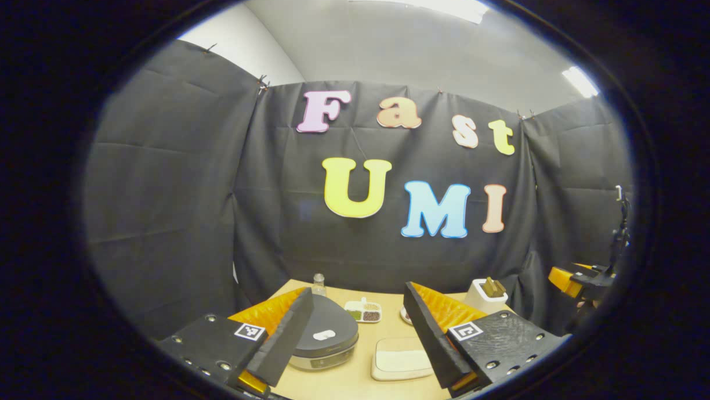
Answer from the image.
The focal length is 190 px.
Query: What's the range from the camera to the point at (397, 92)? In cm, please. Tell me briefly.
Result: Its depth is about 96.3 cm.
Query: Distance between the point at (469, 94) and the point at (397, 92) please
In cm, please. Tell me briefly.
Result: ~180.3 cm
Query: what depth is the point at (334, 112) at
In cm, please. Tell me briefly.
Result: It's roughly 97.5 cm from the lens.
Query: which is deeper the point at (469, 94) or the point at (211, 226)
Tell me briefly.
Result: The point at (469, 94), it's more distant.
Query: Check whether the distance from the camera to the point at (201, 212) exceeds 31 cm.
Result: yes
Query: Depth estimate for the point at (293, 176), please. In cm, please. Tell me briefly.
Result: 98.0 cm.
